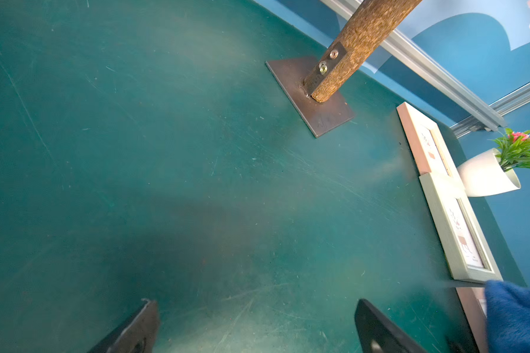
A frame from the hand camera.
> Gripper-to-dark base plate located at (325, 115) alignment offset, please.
0.111 m right and 0.033 m up
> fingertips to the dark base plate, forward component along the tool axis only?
0.269 m
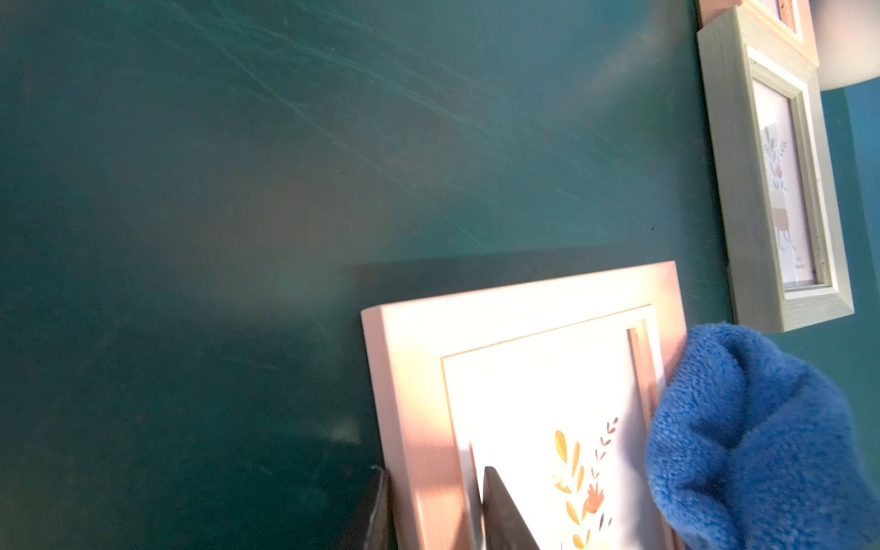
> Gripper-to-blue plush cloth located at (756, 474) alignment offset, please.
0.112 m right and 0.015 m down
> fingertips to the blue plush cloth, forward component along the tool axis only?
0.005 m
